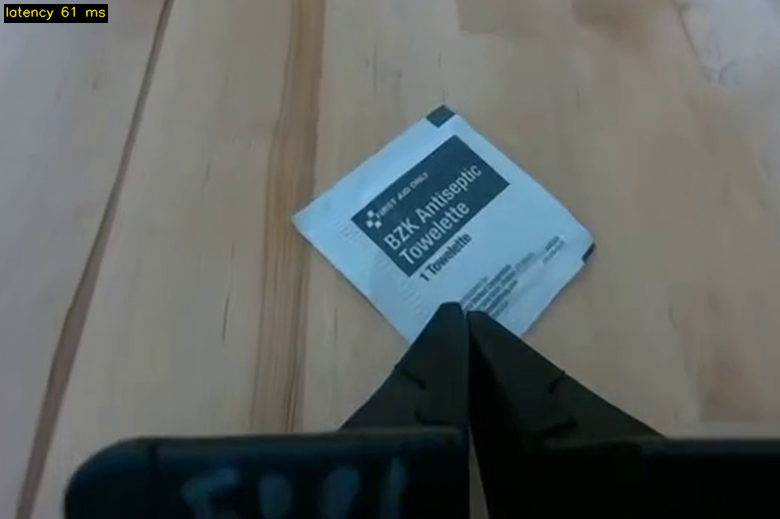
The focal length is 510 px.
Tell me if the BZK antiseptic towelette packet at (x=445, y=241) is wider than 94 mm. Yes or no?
No
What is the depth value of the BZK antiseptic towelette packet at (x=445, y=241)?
Roughly 116 mm.
